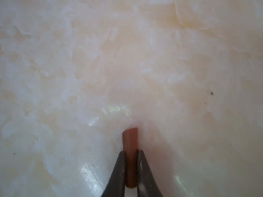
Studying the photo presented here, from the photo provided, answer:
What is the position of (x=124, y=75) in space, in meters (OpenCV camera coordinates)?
(-0.007, -0.022, 0.111)

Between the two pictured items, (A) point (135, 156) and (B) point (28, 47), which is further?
(B) point (28, 47)

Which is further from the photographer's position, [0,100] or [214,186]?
[0,100]

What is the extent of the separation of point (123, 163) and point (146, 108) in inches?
1.89

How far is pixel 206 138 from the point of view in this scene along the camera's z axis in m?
0.10

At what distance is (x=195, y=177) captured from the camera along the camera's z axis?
0.319 ft

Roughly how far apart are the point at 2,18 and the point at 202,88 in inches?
9.37

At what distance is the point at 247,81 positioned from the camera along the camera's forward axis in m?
0.10

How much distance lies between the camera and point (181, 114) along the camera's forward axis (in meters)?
0.10

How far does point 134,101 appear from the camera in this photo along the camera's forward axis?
0.353ft

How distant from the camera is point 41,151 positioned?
0.11 m

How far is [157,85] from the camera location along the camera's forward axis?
0.353 ft

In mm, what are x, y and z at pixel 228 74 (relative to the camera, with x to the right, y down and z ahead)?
(92, -21, 104)

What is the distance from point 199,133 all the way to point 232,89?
5.0 cm

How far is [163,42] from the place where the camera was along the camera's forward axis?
0.11 metres

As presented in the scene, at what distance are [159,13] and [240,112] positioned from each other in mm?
119

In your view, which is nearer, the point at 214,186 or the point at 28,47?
the point at 214,186

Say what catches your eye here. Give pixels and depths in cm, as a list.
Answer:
- brown cap (130, 139): 9.4 cm
